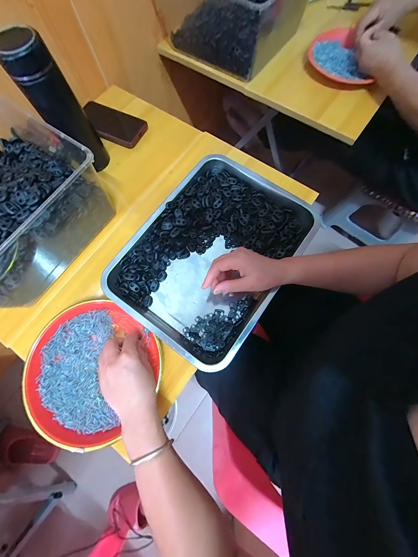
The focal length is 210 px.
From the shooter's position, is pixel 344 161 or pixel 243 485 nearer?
pixel 243 485

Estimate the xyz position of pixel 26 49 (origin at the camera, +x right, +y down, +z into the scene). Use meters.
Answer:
(-0.270, -0.339, 0.313)

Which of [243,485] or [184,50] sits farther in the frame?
[184,50]

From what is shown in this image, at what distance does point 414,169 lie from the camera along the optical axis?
70.2 centimetres

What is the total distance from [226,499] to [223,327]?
0.249 metres

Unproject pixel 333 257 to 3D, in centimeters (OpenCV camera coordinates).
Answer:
(20.8, -3.5, 36.1)

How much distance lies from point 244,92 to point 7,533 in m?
1.635

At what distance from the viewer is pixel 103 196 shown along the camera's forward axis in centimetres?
41.5

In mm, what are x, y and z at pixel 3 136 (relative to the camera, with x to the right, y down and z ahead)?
(-460, -319, 474)

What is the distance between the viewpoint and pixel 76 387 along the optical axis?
1.182 feet

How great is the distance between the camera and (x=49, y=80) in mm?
355

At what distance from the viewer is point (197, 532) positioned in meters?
0.244

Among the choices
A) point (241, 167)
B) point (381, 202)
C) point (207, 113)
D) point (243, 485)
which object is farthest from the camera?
point (207, 113)

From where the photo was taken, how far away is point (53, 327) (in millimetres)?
381

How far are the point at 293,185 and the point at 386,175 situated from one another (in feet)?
1.636

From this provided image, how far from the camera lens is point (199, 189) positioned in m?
0.440

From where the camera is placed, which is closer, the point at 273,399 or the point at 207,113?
the point at 273,399

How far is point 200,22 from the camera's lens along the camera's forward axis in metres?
0.642

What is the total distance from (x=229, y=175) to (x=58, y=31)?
0.550 metres

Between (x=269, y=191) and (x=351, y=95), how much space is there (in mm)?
565

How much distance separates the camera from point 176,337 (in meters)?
0.364

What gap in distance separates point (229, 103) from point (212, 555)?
134.3cm

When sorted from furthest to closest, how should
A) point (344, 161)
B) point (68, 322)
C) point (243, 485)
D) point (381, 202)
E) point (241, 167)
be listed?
point (381, 202) → point (344, 161) → point (241, 167) → point (68, 322) → point (243, 485)
